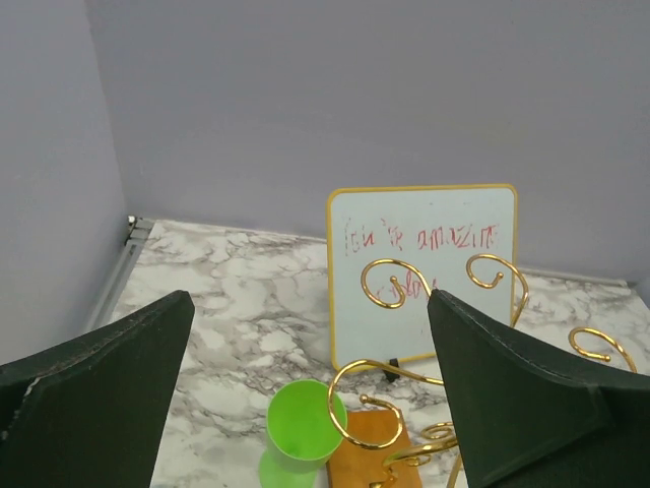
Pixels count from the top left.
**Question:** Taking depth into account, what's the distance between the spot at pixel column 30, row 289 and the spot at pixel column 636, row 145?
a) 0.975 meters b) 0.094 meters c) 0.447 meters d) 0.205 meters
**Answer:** a

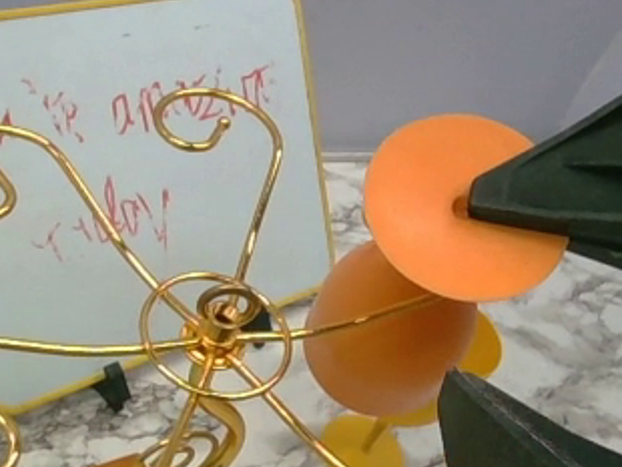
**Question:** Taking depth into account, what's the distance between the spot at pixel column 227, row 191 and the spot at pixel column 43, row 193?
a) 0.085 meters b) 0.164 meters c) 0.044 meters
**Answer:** b

